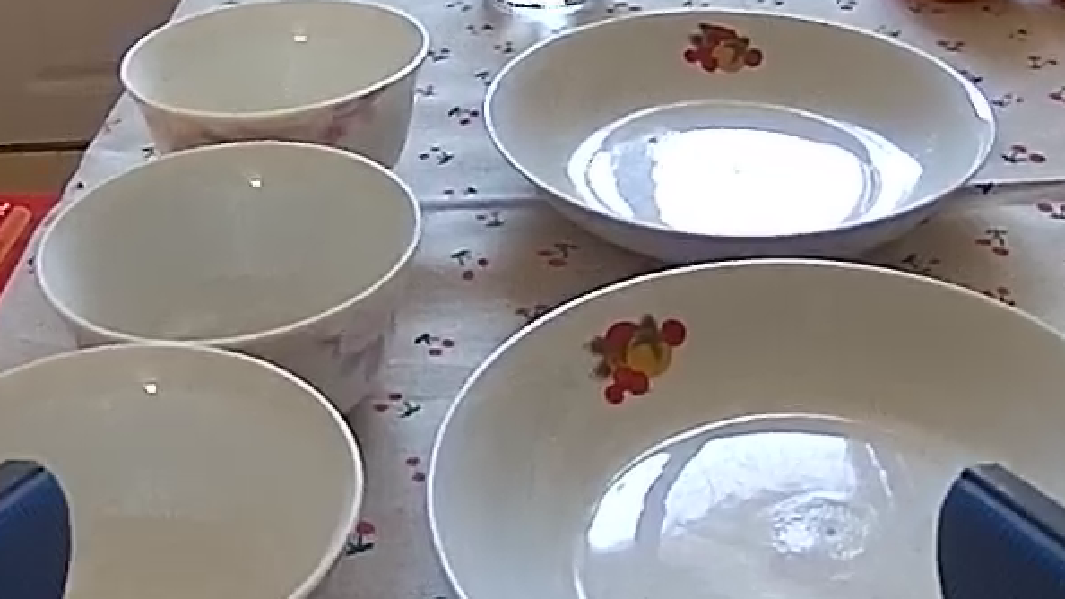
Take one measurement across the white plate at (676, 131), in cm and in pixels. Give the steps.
Real size ≈ 17.9 cm
Edges: (492, 137), (994, 137)
Size in pixels = 994 - 492 = 502 px
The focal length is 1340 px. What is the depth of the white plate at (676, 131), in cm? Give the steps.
Distance from the camera = focal length × real size / size in pixels = 1340 × 17.9 / 502 = 47.8 cm
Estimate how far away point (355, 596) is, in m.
0.313
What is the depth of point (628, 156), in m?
0.503
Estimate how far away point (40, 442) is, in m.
0.302
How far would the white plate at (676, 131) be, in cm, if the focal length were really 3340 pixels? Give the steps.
Distance from the camera = focal length × real size / size in pixels = 3340 × 17.9 / 502 = 119.1 cm
